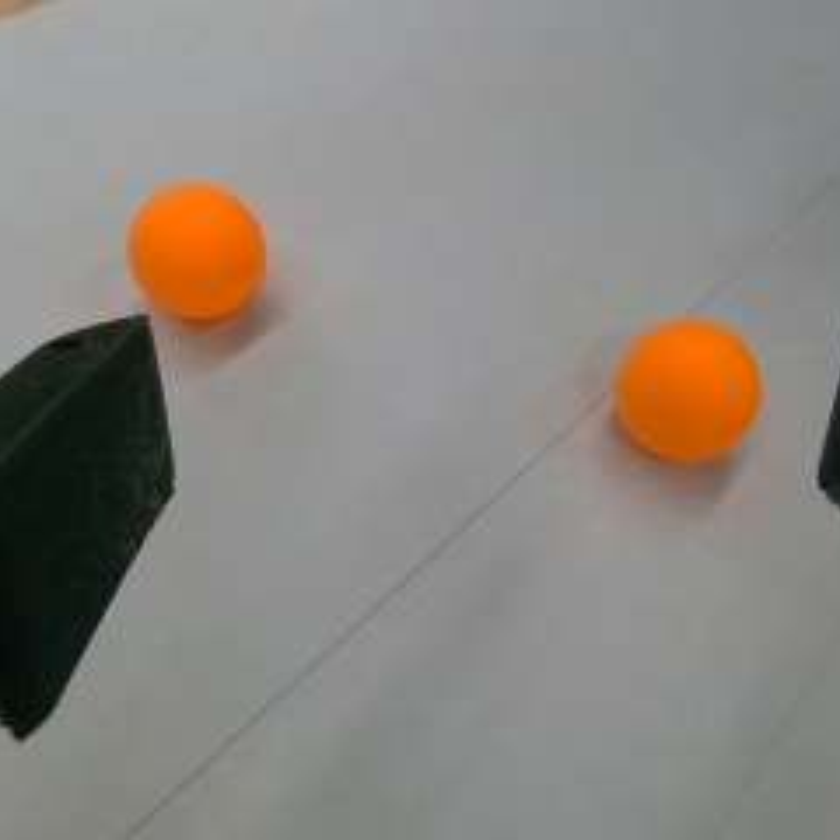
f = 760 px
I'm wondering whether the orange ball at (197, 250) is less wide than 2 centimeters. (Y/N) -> N.
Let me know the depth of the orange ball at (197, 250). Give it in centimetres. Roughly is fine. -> 21
